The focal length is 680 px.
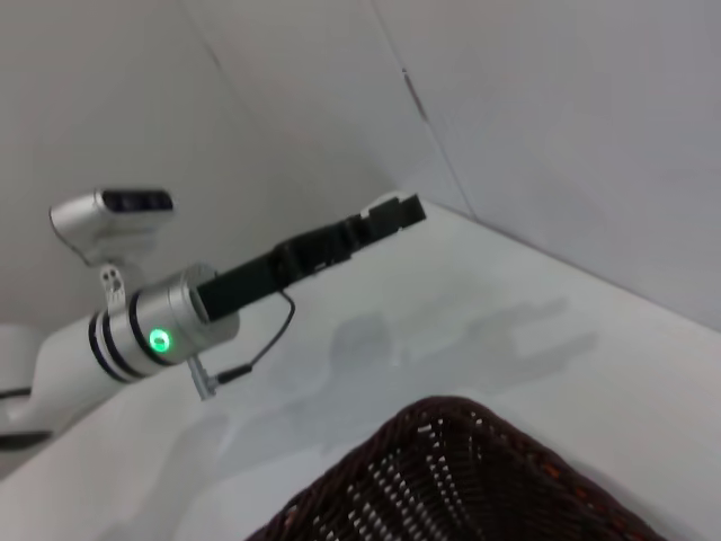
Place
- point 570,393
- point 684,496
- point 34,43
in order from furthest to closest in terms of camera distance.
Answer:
point 34,43, point 570,393, point 684,496

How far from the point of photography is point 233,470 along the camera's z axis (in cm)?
63.2

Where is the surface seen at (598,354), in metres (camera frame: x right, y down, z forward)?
(0.173, 0.062, 0.515)

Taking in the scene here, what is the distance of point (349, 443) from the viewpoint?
1.902 ft

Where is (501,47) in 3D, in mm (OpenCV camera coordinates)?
(94, -159, 485)

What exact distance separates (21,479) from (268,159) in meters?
0.638

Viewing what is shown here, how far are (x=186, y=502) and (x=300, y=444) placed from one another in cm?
12.1

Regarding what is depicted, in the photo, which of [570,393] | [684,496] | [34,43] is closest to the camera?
[684,496]

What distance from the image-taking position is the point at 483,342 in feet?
1.947

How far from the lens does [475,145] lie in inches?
24.48

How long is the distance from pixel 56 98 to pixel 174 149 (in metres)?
0.184

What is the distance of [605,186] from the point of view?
484 millimetres

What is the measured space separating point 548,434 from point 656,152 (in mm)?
202

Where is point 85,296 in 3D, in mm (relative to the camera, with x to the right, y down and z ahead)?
(-453, 40, 1099)

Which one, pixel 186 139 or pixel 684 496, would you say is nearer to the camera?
pixel 684 496

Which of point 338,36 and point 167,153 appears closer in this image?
point 338,36

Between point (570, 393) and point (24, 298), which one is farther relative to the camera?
point (24, 298)

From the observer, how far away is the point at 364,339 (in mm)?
687

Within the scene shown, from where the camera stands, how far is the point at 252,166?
1195mm

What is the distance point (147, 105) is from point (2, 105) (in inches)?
7.87

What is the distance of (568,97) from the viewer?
0.456 m

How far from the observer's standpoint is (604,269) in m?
0.557

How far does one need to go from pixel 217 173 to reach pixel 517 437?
2.845ft
